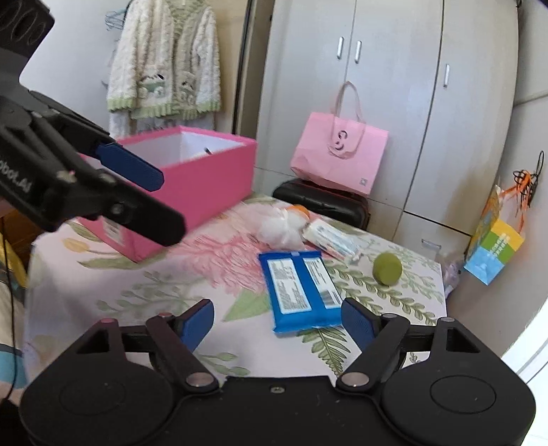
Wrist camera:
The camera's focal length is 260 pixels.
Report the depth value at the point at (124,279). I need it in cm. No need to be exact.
27 centimetres.
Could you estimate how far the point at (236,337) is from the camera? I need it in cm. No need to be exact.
23 centimetres.
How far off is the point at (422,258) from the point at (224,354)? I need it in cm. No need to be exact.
37 centimetres.
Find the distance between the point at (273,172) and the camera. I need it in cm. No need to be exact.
119 centimetres.
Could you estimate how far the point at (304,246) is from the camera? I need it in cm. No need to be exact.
38 centimetres.
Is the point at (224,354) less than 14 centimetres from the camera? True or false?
False.
